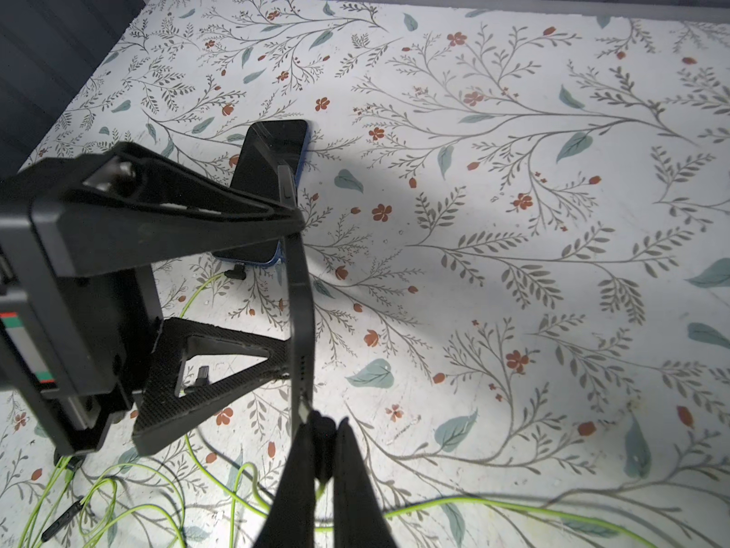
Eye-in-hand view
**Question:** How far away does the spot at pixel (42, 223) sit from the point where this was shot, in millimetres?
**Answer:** 63mm

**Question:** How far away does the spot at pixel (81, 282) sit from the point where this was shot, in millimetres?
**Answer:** 83mm

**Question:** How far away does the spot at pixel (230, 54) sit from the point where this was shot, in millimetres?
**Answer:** 368mm

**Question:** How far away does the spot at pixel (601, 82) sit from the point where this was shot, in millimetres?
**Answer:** 276mm

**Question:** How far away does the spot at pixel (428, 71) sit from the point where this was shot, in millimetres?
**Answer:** 309mm

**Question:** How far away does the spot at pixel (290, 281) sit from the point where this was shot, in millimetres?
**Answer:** 96mm

